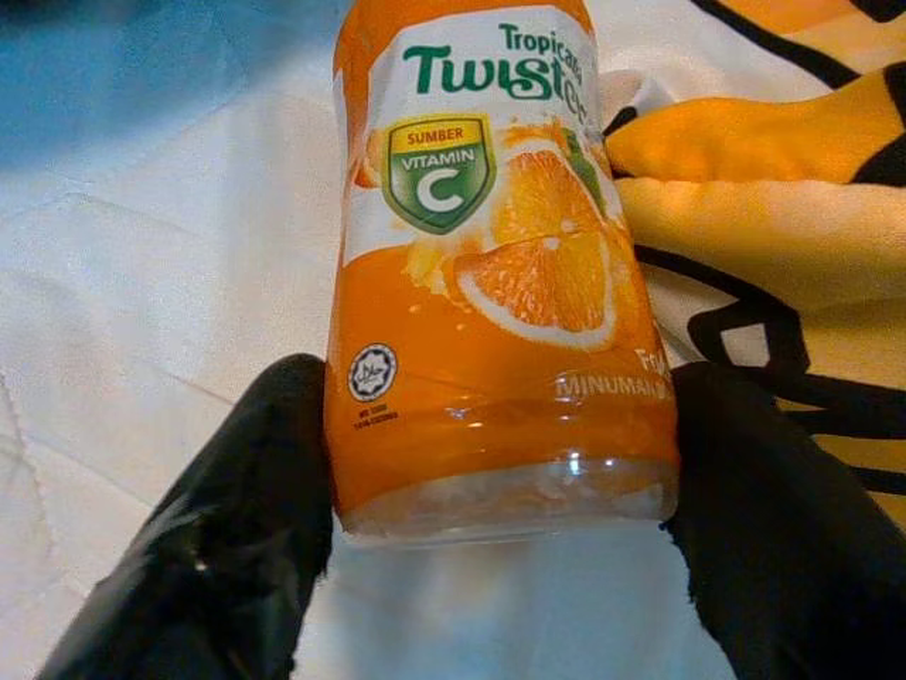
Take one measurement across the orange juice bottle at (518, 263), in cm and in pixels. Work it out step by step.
Real span ≈ 4.5 cm
Endpoints: (336, 276), (633, 255)
Span in the image = √((633 - 336)² + (276 - 255)²) = 298 px
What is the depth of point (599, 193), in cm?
8.9
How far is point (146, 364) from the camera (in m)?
0.123
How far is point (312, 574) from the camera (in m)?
0.072
